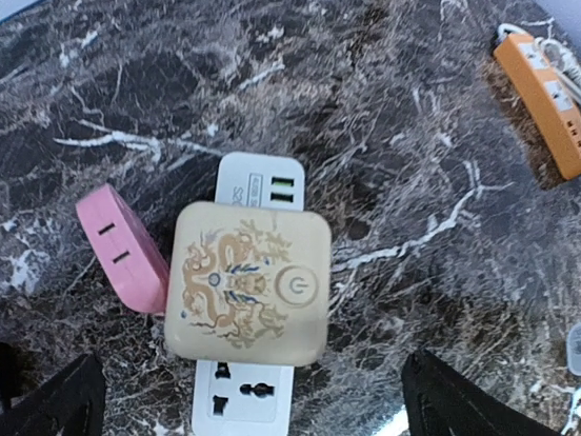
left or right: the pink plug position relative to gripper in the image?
left
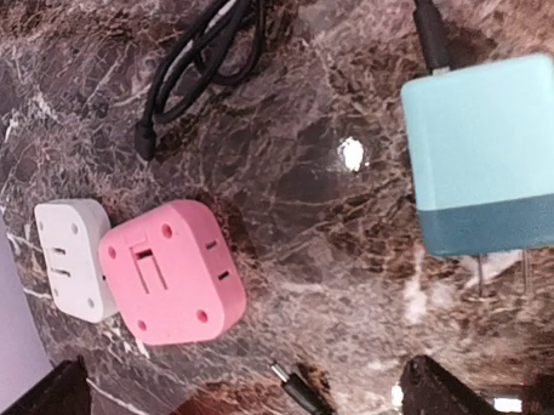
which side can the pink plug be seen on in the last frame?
left
